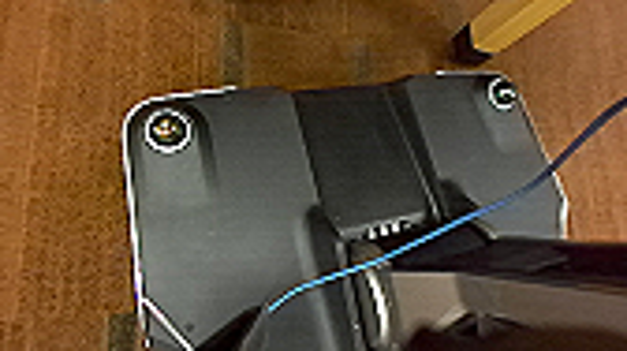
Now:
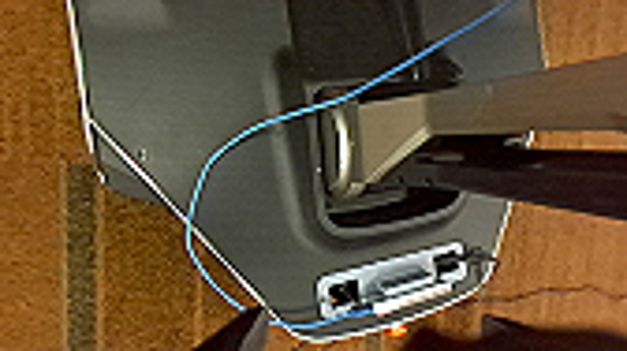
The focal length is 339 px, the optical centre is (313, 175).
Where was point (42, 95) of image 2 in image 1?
[93, 251]
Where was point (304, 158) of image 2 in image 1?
[342, 314]
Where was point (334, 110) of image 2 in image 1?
[366, 272]
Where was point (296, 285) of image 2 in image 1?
out of view
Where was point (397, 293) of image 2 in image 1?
out of view
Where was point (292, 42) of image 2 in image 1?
[319, 199]
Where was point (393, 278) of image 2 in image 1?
out of view
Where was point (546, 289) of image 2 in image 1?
out of view
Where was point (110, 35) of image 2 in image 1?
[163, 217]
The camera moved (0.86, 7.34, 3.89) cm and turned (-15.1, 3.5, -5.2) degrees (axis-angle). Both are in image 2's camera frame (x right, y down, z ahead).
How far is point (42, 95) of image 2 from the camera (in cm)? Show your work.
In image 1: (93, 251)
Lens distortion: small
With the camera's turn undone = (93, 251) rotated by (15.1, -3.5, 5.2) degrees = (64, 140)
Parallax in y = 140 − 95 = 45 px
Pixels from centre = 140 − 175 = -35 px
Depth = (focal length × move down − pixels from centre × move ahead) ÷ parallax = (339 × 7.34 − (-35) × 3.89) ÷ 45 = (2488.26 − (-136.15)) ÷ 45 = 2624.41 ÷ 45 = 58.3 cm
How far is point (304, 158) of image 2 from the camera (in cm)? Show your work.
In image 1: (342, 314)
Lens distortion: small
With the camera's turn undone = (342, 314) rotated by (15.1, -3.5, 5.2) degrees = (312, 219)
Parallax in y = 219 − 158 = 61 px
Pixels from centre = 219 − 175 = 44 px
Depth = (focal length × move down − pixels from centre × move ahead) ÷ parallax = (339 × 7.34 − 44 × 3.89) ÷ 61 = (2488.26 − 171.16) ÷ 61 = 2317.1 ÷ 61 = 38.0 cm
